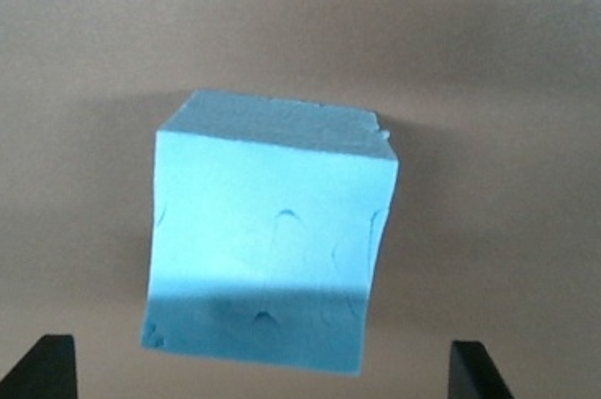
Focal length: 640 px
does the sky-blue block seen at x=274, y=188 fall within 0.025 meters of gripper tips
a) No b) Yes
a) No
